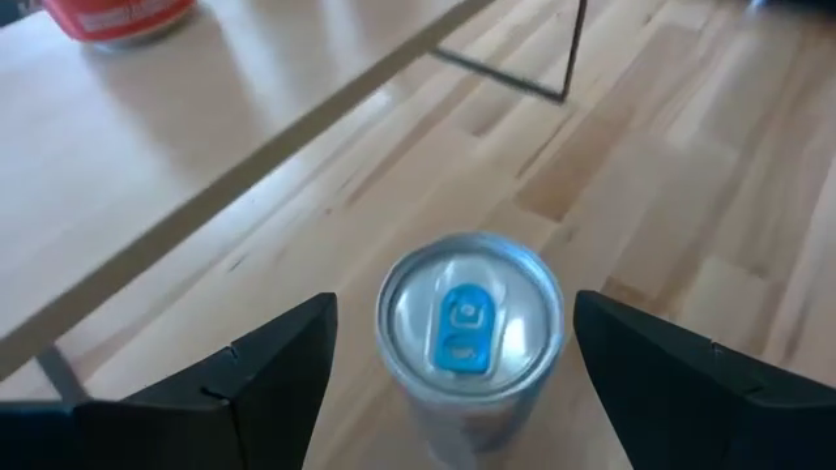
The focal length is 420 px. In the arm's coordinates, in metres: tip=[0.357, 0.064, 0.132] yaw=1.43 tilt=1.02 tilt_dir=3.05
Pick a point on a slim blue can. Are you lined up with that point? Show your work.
Slim blue can: at (472, 332)
Where the gripper would land if lowered vertically: (460, 317)
Offset right in the image: about 0.003 m
Offset up in the image: about -0.005 m
Image right, in the arm's axes = (cos(yaw), sin(yaw)) = (cos(1.43), sin(1.43)) = (0.140, 0.990)
Image up, in the arm's axes = (-sin(yaw), cos(yaw)) = (-0.990, 0.140)
Move = offset right * image right + offset up * image up = 0.003 * (0.140, 0.990) + (-0.005) * (-0.990, 0.140) = (0.005, 0.002) m
Target = tip + move = (0.357, 0.064) + (0.005, 0.002) = (0.362, 0.066) m
Length of the move = sqrt(0.005^2 + 0.002^2) = 0.005 m
Lined up (within 0.02 m)? 0.005 < 0.02, so yes
